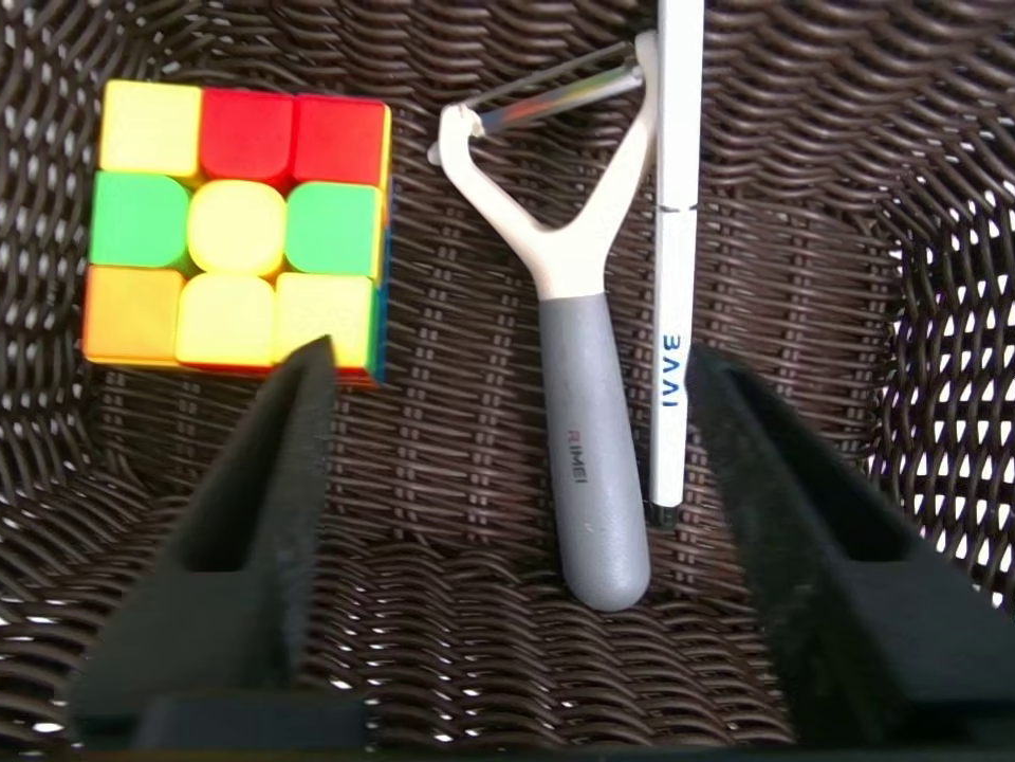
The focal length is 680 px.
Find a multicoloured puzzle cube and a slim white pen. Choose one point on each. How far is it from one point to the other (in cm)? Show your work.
Multicoloured puzzle cube: pixel (235, 228), depth ≈ 13.4 cm
Slim white pen: pixel (675, 266), depth ≈ 16.6 cm
Difference in the image plane ≈ 9.7 cm
Depth difference = 16.6 − 13.4 = 3.2 cm
Total distance = √(difference in the image plane² + depth difference²) = √(9.7² + 3.2²) = 10.2 cm
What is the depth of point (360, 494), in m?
0.20
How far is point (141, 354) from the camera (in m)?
0.13
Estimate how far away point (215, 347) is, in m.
0.13
